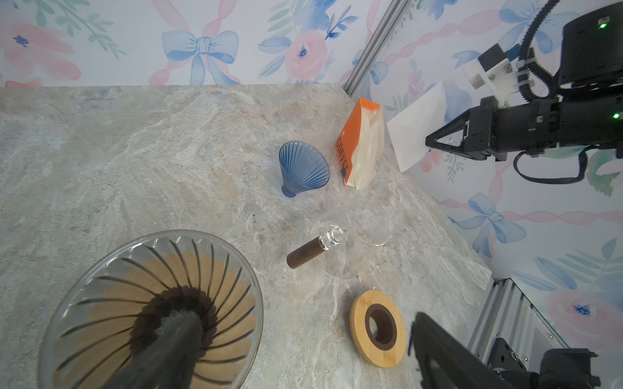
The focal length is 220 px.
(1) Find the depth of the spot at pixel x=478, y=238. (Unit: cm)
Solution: 62.7 cm.
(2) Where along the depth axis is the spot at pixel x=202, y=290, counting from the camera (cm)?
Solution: 18.4 cm.
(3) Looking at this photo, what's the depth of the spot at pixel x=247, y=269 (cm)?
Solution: 16.4 cm.
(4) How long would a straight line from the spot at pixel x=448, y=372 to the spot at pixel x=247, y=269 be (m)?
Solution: 0.130 m.
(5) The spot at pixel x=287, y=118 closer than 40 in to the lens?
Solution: Yes.
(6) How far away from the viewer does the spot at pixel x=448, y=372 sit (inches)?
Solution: 2.8 in.
